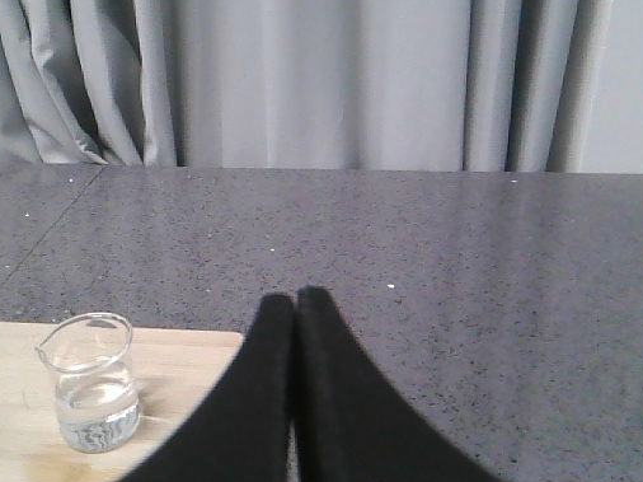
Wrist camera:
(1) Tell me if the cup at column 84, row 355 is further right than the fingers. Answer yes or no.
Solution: no
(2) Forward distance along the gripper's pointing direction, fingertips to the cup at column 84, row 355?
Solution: 200 mm
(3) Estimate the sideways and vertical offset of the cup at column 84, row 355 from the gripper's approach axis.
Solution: left 120 mm, down 155 mm
